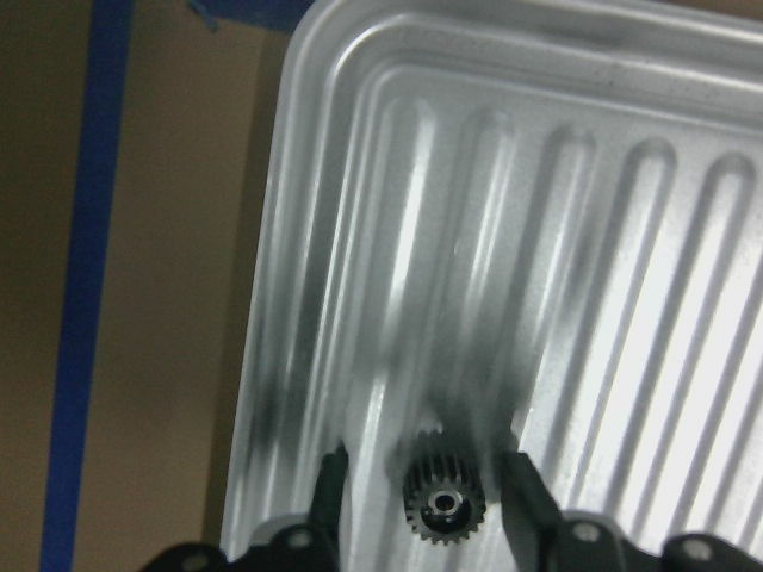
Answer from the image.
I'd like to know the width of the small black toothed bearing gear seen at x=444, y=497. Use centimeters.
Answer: Approx. 2.1 centimeters
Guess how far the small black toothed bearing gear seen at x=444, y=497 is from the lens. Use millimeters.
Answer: Approx. 145 millimeters
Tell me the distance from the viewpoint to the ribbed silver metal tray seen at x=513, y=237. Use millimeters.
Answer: Approx. 137 millimeters
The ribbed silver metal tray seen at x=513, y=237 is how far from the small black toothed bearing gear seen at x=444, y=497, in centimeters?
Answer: Approx. 7.0 centimeters
